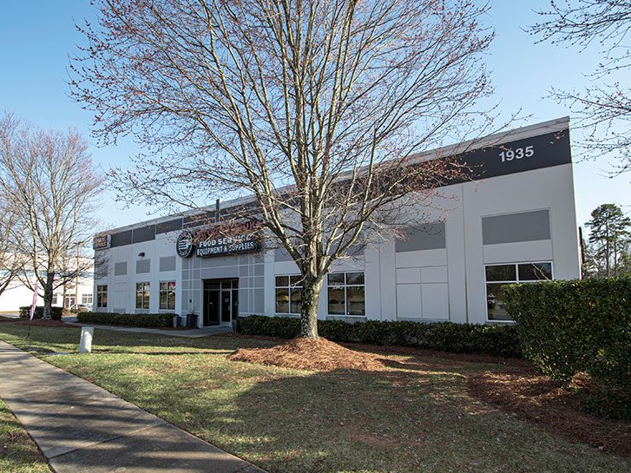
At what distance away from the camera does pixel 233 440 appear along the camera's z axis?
4537mm

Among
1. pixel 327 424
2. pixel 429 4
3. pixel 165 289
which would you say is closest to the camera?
pixel 327 424

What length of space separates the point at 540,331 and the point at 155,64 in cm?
953

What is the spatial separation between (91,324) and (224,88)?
2289 cm

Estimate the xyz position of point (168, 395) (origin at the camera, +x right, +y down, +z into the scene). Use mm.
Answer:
(-2266, 2454, 6331)

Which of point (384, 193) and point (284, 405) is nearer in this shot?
point (284, 405)

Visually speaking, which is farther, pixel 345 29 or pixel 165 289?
pixel 165 289

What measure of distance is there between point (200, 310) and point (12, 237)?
12.8 m

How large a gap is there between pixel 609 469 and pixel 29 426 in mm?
6333

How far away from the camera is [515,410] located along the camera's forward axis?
5796 mm

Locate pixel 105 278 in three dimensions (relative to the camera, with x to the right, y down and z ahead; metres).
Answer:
(-15.99, 3.18, 31.08)

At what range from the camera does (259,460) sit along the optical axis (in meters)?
4.05

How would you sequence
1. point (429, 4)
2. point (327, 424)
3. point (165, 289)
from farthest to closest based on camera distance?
point (165, 289)
point (429, 4)
point (327, 424)

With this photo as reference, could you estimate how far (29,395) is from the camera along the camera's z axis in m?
6.36

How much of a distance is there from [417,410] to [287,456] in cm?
232

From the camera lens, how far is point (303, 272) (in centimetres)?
1129

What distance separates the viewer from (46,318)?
2508 centimetres

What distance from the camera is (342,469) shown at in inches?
153

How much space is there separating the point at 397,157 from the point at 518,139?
467 cm

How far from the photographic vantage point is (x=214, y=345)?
13.4 meters

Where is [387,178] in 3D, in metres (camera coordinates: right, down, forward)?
(2.24, -1.81, 13.10)

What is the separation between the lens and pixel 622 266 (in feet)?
148

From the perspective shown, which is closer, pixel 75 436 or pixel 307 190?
pixel 75 436
